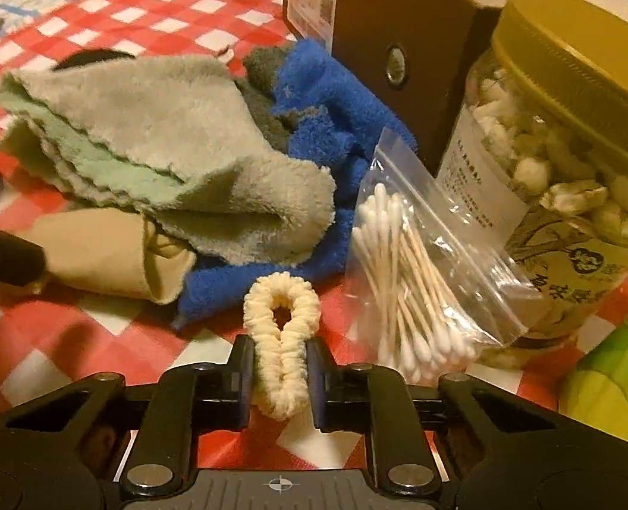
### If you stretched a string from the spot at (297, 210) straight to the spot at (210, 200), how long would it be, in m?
0.037m

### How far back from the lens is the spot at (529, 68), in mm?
108mm

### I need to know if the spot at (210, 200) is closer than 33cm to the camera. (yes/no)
yes

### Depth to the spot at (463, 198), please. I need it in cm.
15.1cm

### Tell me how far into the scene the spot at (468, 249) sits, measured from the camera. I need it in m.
0.151m

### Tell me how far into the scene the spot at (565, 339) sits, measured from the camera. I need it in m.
0.170m

